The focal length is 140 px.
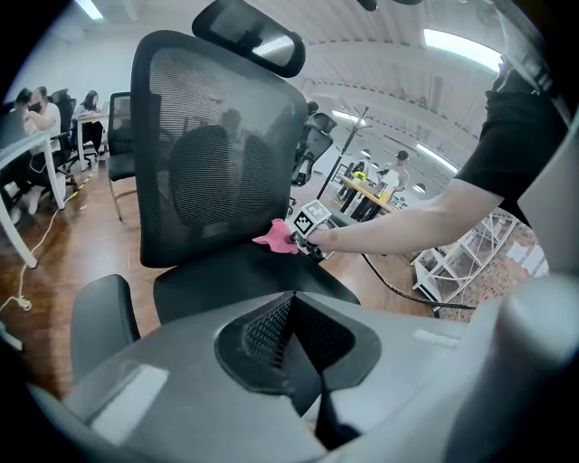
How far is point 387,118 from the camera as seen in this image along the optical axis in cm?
293.5

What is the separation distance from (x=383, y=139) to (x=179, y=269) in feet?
18.315

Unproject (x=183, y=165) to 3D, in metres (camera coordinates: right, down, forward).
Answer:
(-0.216, -0.128, 0.216)

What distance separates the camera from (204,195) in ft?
0.904

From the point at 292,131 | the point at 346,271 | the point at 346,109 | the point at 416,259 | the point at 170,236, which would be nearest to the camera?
the point at 170,236

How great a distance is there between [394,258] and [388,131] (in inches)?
159.09

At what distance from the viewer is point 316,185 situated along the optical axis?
136.04 inches

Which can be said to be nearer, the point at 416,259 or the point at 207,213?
the point at 207,213

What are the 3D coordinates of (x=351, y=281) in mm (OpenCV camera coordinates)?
(628, 544, 1308)

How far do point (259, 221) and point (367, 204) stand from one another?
1453 millimetres

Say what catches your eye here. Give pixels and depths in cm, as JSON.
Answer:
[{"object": "seat", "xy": [236, 281], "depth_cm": 34.6}, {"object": "cloth", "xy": [276, 238], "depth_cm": 49.7}]

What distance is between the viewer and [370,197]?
4.293ft

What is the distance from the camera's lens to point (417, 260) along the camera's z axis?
2.122 m

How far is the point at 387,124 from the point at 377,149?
916 mm

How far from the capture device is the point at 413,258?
2.279 m

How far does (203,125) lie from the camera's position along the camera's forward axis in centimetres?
21.1

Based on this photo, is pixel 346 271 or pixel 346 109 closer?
pixel 346 271

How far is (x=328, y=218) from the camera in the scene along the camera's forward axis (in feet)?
1.321
